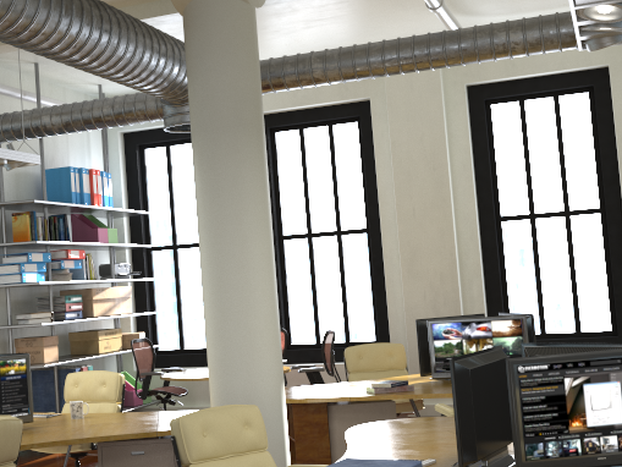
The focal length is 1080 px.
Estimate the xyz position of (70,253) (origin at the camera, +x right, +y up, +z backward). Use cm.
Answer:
(-276, -24, -1225)

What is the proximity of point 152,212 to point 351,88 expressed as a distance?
7345 mm

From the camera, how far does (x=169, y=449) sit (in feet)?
25.2

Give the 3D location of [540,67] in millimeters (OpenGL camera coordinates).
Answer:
(2645, 1955, -13463)

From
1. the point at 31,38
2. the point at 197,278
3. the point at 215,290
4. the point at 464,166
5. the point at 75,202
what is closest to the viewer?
the point at 31,38

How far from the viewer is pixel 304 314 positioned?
2063cm

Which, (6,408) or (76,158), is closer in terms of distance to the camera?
(6,408)

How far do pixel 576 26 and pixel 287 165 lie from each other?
15.0m

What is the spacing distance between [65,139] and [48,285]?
2.41 metres

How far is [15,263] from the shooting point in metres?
11.5

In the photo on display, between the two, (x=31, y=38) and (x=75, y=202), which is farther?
(x=75, y=202)

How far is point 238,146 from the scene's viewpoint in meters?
7.44

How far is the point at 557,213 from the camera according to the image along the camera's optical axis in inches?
539

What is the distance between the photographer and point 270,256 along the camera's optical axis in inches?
297

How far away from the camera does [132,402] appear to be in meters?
13.7

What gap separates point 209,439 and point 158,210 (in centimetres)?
1466

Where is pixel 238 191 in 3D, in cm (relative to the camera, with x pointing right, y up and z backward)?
(-49, 29, -742)

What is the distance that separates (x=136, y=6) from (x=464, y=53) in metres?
3.07

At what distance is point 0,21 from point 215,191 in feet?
6.38

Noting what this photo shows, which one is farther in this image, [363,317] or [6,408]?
[363,317]

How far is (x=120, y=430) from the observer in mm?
7474

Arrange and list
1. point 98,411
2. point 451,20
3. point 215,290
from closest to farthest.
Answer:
point 215,290
point 98,411
point 451,20

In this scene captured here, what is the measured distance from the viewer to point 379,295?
1407 cm
